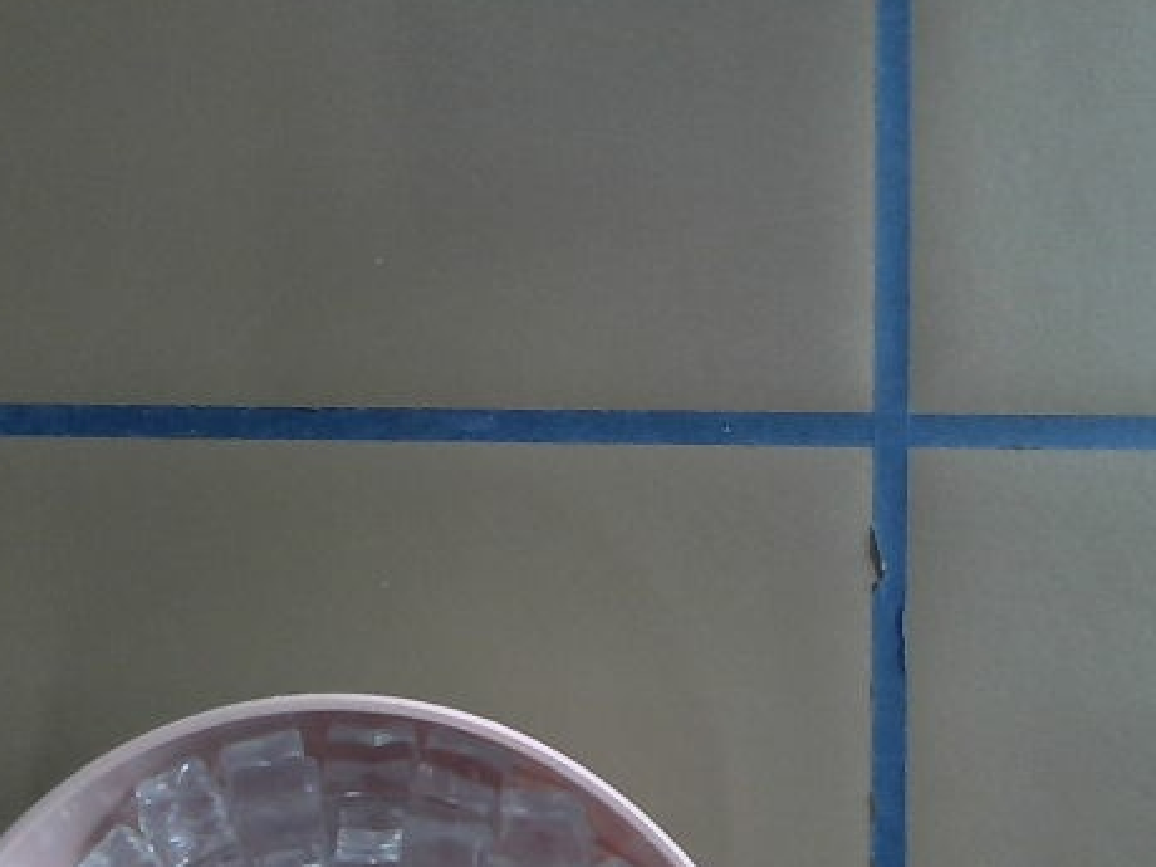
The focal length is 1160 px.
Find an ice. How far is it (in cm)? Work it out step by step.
Pixel: (182, 815)
Endpoints: (143, 826), (224, 802)
Apparent span = √((224 - 143)² + (826 - 802)²) = 84 px
True span ≈ 2.1 cm
Distance = focal length · true span / apparent span = 1160 · 2.1 / 84 = 29.0 cm
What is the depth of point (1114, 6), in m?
0.344
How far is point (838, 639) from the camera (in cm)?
34.3
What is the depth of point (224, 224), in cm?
35.5
